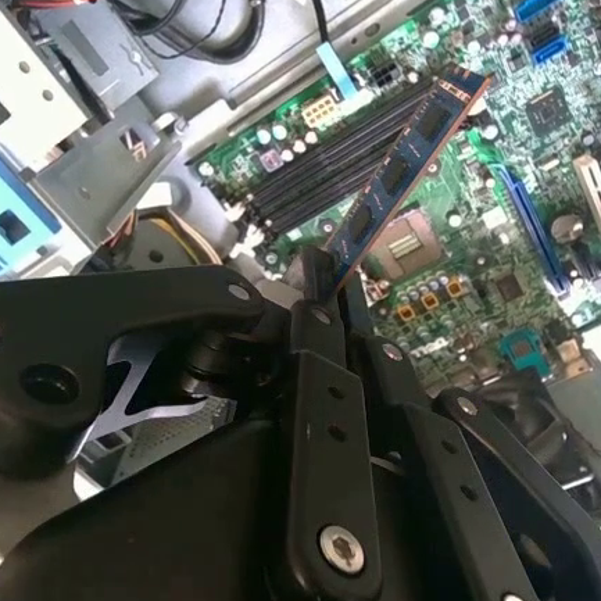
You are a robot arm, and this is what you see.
Can I get the width of the chip at (548, 114) in cm?
2.1 centimetres
